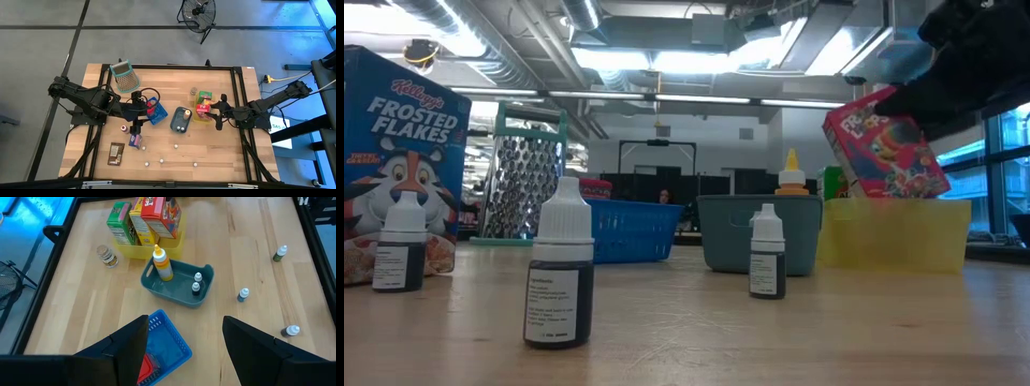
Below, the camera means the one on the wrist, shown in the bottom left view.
The straight-line distance between the gripper tips and the orange-capped bottle @ (161,264) is 0.281m.
With respect to the gripper tips, the lateral displacement of the green box @ (120,221) is 0.124m to the left.
Expressed in the hand's own frame, the displacement to the yellow box @ (140,226) is 0.083m to the left, 0.068m up and 0.350m forward.
In the gripper's forward direction, the gap from the tips to the green box @ (120,221) measures 0.324m.
